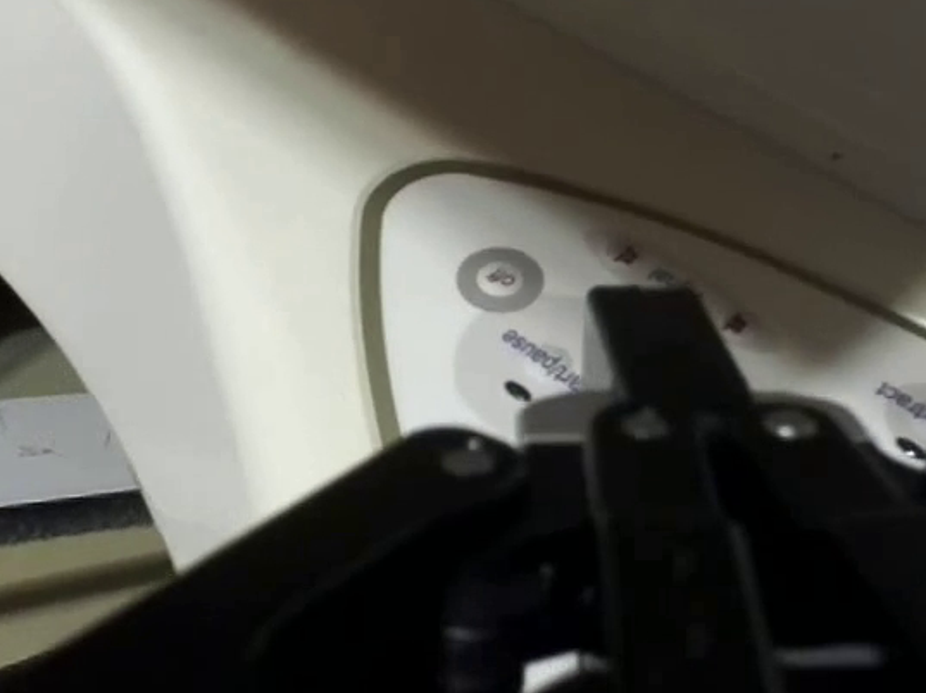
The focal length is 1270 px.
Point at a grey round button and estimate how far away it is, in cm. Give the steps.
Location: (502, 278)
Opposite edges: (457, 280), (542, 280)
Apparent size = 542 - 457 = 85 px
True size ≈ 1.8 cm
Depth = focal length * true size / apparent size = 1270 * 1.8 / 85 = 26.9 cm
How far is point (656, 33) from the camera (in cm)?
32.5
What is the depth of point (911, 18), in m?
0.283
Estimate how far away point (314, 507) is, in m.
0.114
